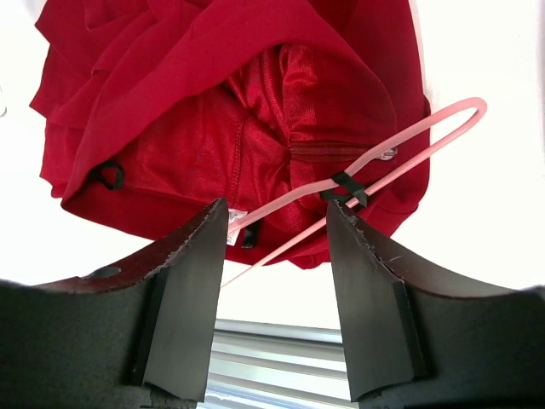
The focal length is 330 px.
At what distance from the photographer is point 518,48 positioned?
0.687 feet

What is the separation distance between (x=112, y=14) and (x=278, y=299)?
0.335m

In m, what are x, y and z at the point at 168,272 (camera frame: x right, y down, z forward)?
(-0.025, 0.015, 0.076)

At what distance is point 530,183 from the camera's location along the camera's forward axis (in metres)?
0.216

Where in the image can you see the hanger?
(398, 140)

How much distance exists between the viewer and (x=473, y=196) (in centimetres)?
23.4

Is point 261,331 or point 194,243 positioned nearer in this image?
point 194,243

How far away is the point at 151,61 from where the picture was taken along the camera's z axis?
0.904 ft

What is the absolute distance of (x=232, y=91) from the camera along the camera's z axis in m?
0.267

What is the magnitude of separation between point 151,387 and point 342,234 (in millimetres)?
72

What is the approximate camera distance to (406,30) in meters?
0.221

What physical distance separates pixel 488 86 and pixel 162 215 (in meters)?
0.279

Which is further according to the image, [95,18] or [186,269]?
[95,18]

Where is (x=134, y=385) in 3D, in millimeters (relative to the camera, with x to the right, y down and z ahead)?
(-28, 35, 64)

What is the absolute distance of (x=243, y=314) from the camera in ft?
1.166

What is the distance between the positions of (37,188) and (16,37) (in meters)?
0.232

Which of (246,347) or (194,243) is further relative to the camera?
(246,347)

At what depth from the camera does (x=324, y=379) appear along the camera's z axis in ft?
1.030
